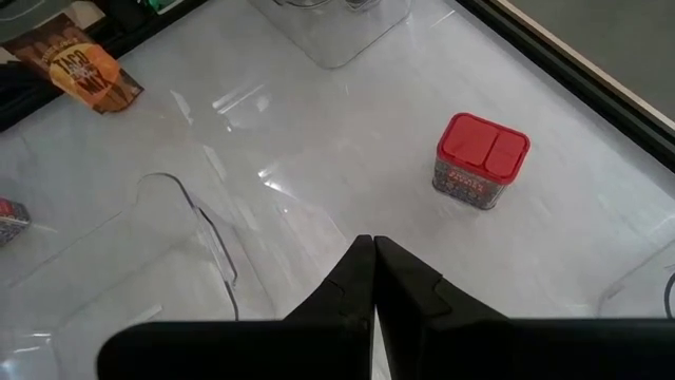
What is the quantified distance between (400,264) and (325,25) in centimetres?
45.3

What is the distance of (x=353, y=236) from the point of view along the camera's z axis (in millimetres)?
356

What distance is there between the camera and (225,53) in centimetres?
48.1

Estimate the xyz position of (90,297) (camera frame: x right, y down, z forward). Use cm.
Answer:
(-28.8, 12.0, 38.5)

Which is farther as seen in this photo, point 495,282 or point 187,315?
point 187,315

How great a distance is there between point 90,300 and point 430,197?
39.6 centimetres

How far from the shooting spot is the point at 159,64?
19.55 inches

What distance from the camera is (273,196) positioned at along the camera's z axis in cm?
38.8

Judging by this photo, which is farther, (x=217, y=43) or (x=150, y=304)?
(x=217, y=43)

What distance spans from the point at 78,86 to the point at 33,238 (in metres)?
0.201

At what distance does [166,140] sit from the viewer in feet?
1.458

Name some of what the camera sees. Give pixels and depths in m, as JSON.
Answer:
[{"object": "red boxy container", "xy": [480, 159], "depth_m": 0.274}]

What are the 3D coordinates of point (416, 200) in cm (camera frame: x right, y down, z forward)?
(7.6, 0.9, 35.8)

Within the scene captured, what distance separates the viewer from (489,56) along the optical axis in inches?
15.76

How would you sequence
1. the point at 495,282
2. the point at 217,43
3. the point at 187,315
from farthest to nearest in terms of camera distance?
the point at 217,43 → the point at 187,315 → the point at 495,282

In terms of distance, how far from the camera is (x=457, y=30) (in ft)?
1.384

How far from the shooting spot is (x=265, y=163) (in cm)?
40.6

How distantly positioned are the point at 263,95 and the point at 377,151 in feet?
0.565
